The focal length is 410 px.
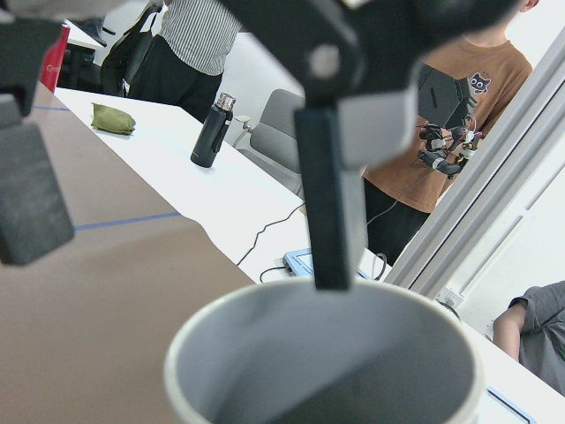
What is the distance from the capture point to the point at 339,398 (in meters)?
0.16

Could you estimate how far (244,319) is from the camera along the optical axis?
0.14m

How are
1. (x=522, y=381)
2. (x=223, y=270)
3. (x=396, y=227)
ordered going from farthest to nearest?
(x=396, y=227) > (x=522, y=381) > (x=223, y=270)

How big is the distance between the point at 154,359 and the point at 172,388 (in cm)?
38.3

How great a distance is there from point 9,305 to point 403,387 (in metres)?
0.44

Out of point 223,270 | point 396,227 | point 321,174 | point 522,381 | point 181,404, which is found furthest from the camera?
point 396,227

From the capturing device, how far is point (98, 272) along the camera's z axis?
20.95 inches

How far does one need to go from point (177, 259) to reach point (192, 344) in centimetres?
52.3

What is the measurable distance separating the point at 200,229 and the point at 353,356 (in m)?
0.60

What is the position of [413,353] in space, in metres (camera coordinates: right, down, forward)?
(0.044, 0.049, 0.138)

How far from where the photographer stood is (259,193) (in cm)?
128.1

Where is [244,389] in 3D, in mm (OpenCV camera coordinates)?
(-15, 66, 150)

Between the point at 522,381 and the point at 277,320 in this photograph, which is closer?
the point at 277,320

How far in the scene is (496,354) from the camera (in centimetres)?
107.2

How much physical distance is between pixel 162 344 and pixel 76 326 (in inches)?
3.79

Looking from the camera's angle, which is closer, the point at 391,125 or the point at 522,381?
the point at 391,125

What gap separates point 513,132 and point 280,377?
39.2 cm

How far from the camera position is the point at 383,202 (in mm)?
1548

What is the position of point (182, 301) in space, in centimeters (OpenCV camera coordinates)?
(-13.8, 12.4, 55.6)

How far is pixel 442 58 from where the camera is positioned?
1.46m

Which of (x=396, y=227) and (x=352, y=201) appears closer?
(x=352, y=201)

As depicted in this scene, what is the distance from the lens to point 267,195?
129.0 centimetres

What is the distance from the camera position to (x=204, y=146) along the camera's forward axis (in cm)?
121.8
